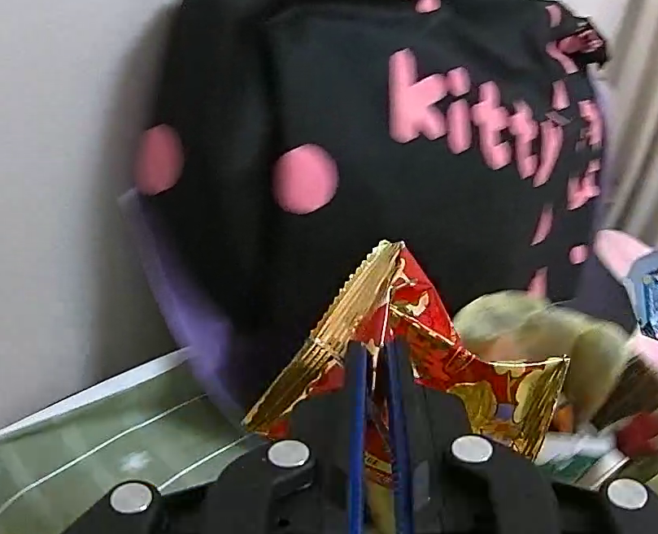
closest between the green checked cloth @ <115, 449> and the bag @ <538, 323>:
the green checked cloth
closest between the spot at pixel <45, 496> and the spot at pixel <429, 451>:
the spot at pixel <429, 451>
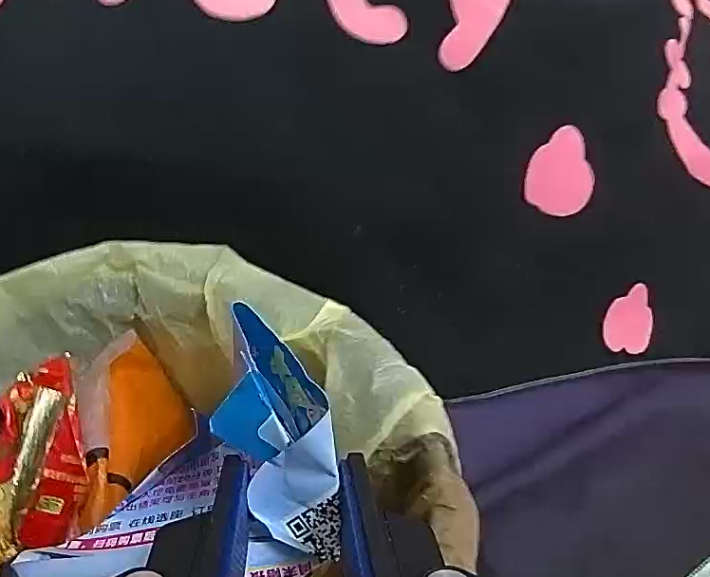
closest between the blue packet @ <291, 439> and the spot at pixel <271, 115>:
the blue packet @ <291, 439>
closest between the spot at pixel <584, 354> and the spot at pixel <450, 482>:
the spot at pixel <450, 482>
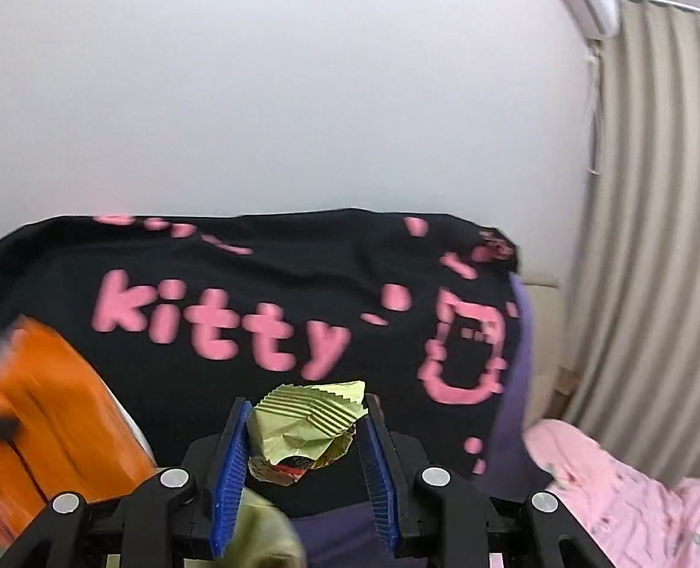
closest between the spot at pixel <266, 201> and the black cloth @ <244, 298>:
the black cloth @ <244, 298>
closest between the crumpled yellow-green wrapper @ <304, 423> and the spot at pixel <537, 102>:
the crumpled yellow-green wrapper @ <304, 423>
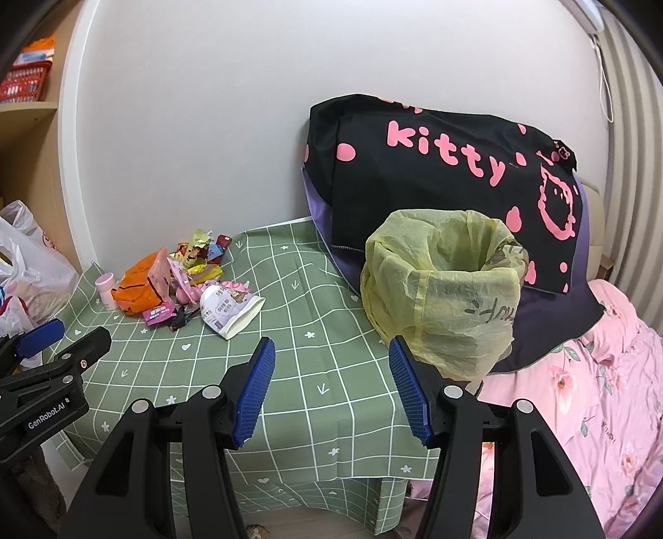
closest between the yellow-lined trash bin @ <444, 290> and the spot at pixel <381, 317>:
the yellow-lined trash bin @ <444, 290>
